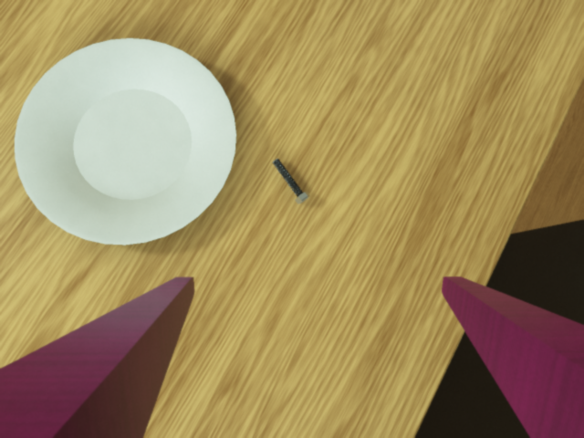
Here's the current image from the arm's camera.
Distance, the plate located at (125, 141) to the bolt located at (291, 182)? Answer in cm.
My estimate is 11.9cm.
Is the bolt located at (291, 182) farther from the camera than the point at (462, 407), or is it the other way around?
That's the point at (462, 407).
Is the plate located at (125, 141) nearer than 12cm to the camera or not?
no
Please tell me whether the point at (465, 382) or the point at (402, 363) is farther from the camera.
That would be the point at (465, 382).
